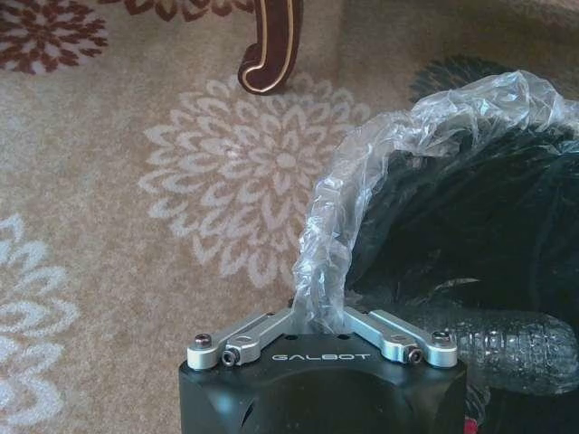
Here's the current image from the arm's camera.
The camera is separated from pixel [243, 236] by 51.9 centimeters.
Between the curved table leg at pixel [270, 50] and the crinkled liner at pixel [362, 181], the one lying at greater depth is the curved table leg.
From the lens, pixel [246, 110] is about 63.6 centimeters away.
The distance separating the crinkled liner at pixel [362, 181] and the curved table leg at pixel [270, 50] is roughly 49.8 centimeters.
